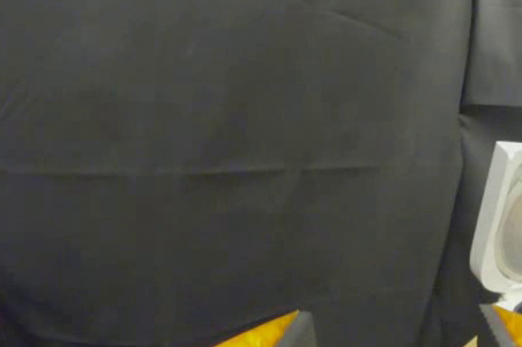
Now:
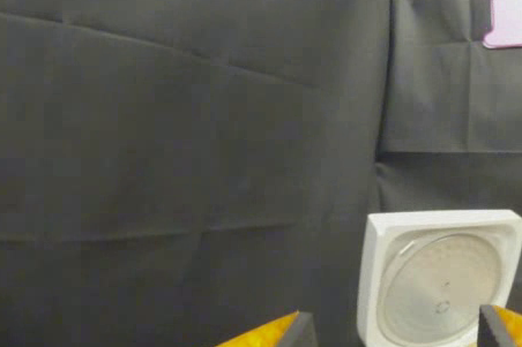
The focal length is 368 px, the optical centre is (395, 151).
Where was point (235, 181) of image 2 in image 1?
[335, 123]
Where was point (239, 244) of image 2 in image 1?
[335, 185]
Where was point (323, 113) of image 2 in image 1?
[416, 65]
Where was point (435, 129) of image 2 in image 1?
[519, 87]
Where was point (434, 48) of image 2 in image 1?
[516, 11]
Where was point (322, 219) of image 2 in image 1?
[410, 167]
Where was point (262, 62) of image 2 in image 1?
[362, 13]
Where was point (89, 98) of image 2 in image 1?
[200, 34]
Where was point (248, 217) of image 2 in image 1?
[346, 158]
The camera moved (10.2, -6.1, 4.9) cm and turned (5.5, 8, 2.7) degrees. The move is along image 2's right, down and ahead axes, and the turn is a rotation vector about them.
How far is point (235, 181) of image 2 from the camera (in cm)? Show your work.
In image 1: (335, 123)
Lens distortion: too large to triangulate
Estimated depth ≈ 76.3 cm
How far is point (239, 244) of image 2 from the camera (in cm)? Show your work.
In image 1: (335, 185)
Lens distortion: too large to triangulate
Estimated depth ≈ 75.7 cm
